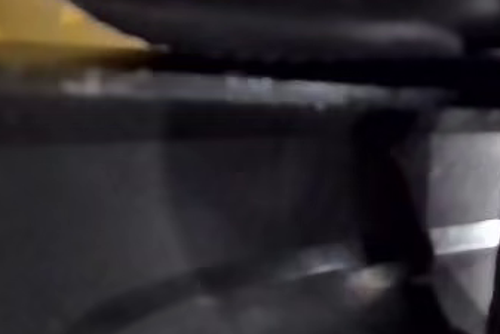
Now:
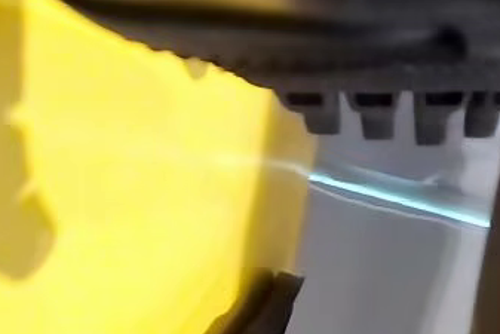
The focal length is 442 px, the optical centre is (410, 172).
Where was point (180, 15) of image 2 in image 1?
on the gripper
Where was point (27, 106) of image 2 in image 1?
out of view
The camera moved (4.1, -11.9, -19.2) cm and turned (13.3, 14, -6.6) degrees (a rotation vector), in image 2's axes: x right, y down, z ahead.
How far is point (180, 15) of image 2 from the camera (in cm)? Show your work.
In image 1: it moves with the camera, so can't triangulate
Estimated depth ≈ 5.5 cm
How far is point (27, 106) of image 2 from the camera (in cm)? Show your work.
In image 1: out of view, so can't triangulate
Estimated depth ≈ 10.7 cm
